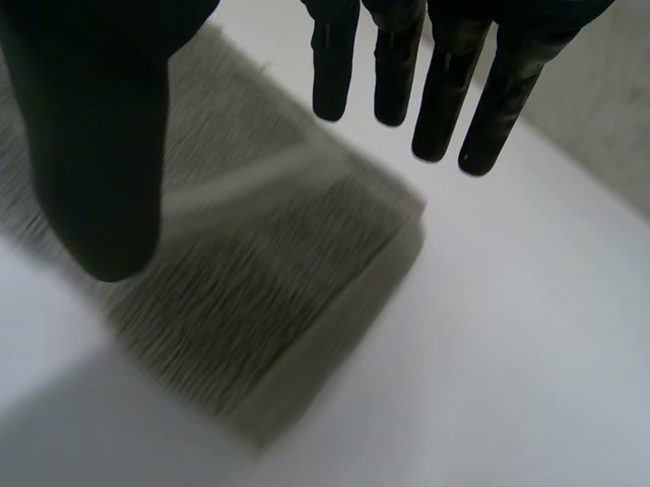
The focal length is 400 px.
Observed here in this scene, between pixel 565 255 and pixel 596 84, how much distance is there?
23.9 cm

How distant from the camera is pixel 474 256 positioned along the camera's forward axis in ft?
1.416

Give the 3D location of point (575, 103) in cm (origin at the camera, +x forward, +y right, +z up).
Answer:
(54.7, 35.1, 18.8)

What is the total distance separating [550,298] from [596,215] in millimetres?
170

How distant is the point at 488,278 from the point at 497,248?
0.043 metres

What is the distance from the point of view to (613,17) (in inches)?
19.26

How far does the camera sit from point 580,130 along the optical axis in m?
0.558

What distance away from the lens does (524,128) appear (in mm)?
570

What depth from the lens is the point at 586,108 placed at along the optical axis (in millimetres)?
543

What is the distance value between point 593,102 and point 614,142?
62 mm

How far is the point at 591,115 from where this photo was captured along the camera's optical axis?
1.782 feet

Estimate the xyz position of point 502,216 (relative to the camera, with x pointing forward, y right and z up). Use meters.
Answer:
(0.472, 0.214, 0.028)

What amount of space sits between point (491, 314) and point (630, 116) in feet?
1.156

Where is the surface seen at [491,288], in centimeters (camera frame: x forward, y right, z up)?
(42.2, 17.9, -5.1)

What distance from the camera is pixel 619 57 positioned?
1.648ft

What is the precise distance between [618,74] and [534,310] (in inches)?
13.24

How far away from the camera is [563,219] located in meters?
0.508

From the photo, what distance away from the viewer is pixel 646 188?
54.5 cm
